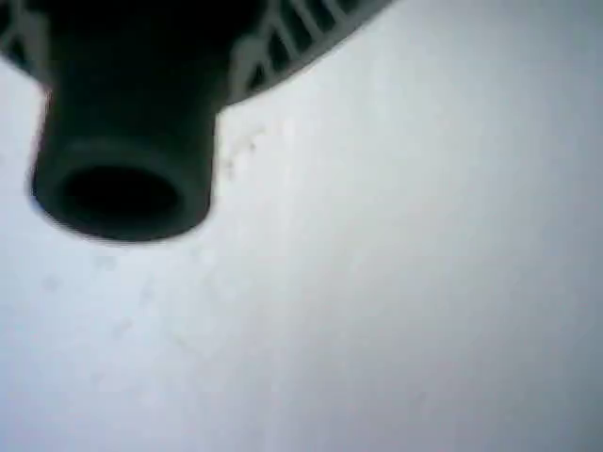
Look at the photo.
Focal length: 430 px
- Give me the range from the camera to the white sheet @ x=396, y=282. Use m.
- 0.246 metres.
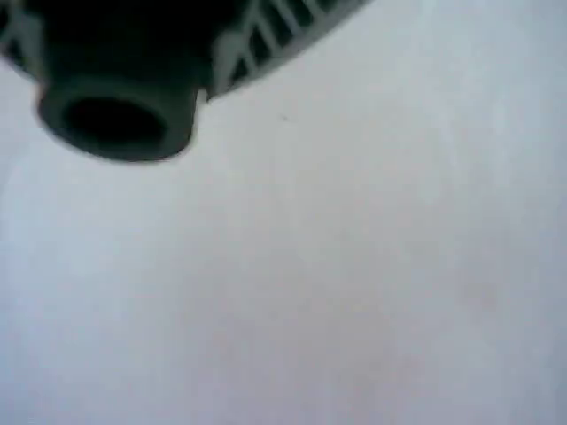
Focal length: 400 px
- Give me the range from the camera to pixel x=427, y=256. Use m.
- 0.218 metres.
